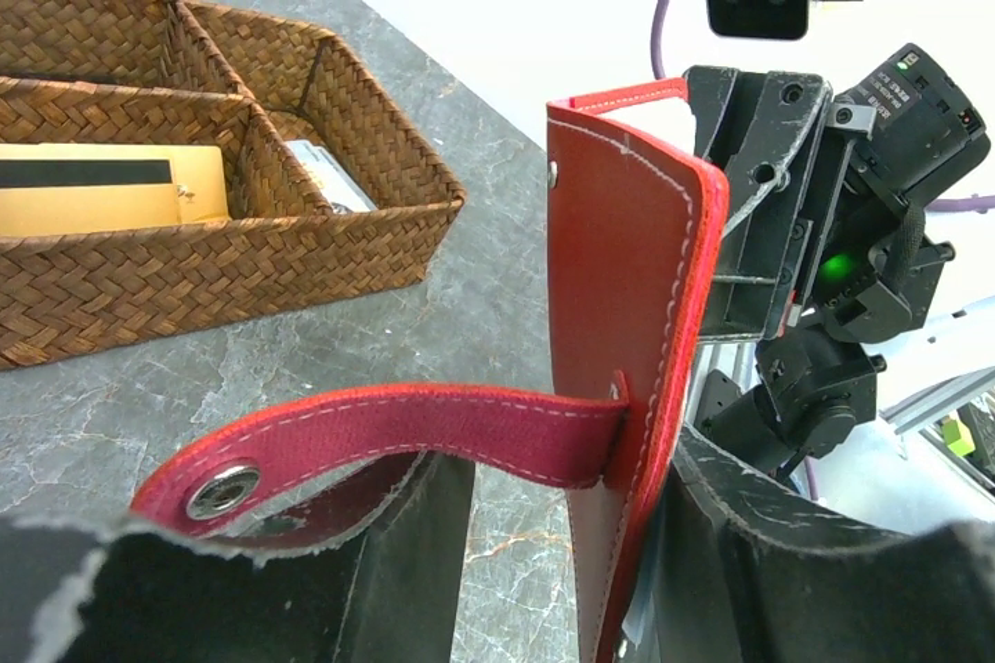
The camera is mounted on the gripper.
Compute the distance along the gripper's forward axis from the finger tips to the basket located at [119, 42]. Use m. The basket located at [119, 42] is 0.284 m ahead.
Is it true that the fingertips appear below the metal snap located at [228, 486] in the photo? No.
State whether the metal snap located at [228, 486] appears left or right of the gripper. For the metal snap located at [228, 486], it's left.
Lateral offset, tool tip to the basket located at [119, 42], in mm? 264 mm to the left, approximately.
